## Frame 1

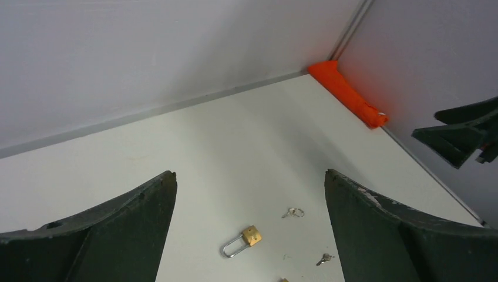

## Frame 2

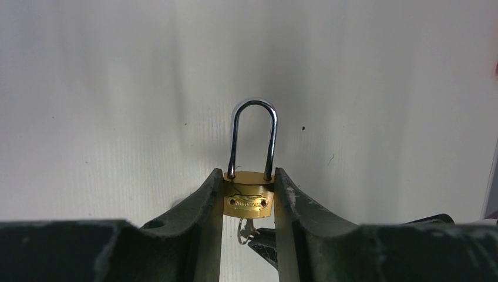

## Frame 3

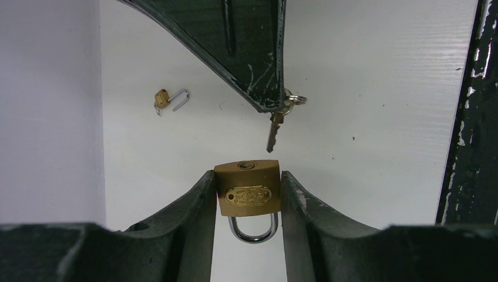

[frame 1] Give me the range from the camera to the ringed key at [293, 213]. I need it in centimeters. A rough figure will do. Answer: Around 52cm.
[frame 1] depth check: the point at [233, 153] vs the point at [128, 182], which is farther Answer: The point at [233, 153].
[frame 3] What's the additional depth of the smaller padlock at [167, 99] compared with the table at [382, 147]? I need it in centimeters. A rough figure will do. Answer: Around 20cm.
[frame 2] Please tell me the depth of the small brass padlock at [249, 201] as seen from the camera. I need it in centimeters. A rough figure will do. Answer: Around 10cm.
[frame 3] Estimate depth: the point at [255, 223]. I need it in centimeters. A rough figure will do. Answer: Around 40cm.
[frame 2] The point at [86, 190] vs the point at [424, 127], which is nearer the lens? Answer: The point at [86, 190].
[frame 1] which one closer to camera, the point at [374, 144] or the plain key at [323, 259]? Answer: The plain key at [323, 259].
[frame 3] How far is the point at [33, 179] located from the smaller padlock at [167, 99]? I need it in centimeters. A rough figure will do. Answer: Around 38cm.
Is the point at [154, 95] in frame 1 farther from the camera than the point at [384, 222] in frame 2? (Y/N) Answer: Y.
